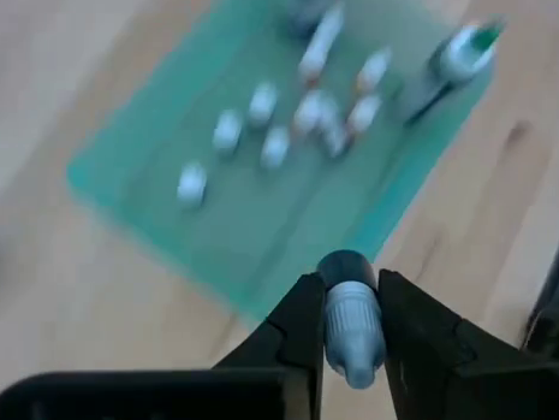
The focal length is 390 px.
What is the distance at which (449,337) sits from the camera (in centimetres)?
6.5

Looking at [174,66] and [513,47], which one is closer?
[174,66]

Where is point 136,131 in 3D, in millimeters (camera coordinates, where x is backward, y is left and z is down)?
(-306, 109, -60)

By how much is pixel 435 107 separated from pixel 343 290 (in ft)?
0.982

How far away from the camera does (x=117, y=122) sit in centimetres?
30.5

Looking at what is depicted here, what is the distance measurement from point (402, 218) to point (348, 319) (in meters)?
0.259

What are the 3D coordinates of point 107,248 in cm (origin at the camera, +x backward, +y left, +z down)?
(-29.4, 12.5, 2.8)

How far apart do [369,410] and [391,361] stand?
10.23 inches

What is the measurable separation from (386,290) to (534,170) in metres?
0.340

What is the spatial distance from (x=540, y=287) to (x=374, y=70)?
24.5 cm

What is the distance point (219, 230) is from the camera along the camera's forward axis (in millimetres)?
306

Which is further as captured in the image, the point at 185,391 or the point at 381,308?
the point at 381,308

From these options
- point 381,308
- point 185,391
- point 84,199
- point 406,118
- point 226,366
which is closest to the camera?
point 185,391

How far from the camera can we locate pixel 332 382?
0.303m

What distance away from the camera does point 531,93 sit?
1.169 ft

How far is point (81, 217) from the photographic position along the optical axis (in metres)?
0.295

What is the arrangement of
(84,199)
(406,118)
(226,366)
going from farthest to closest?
1. (406,118)
2. (84,199)
3. (226,366)

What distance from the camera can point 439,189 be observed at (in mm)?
332

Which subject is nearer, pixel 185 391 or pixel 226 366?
pixel 185 391

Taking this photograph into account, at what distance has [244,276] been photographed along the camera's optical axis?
30.5 centimetres

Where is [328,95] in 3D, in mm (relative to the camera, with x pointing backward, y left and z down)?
(-329, -42, -97)

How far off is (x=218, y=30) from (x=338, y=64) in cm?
10.3

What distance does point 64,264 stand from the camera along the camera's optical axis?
289 mm
